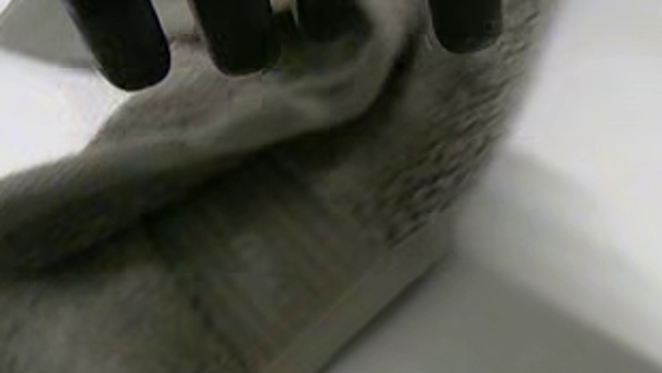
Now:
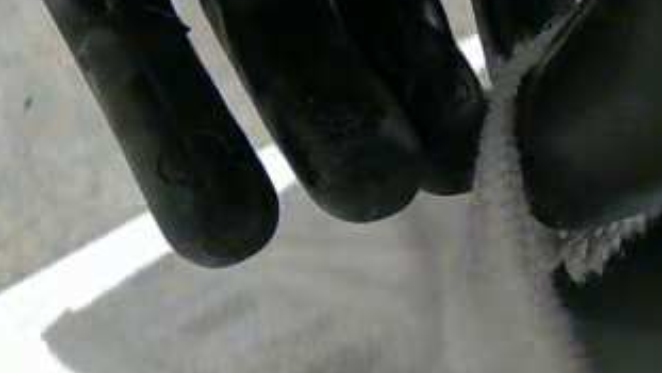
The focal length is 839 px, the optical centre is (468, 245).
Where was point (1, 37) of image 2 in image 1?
out of view
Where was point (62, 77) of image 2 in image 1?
out of view
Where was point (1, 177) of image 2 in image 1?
out of view
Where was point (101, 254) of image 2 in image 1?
out of view
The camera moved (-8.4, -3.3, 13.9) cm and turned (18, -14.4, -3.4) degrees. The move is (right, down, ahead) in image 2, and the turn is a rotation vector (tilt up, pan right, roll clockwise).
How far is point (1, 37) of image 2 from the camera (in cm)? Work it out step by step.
Match in image 1: out of view, so can't triangulate
Depth by eye ≈ 52.9 cm
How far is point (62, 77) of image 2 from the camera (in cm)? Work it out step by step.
Match in image 1: out of view, so can't triangulate
Depth by eye ≈ 55.1 cm
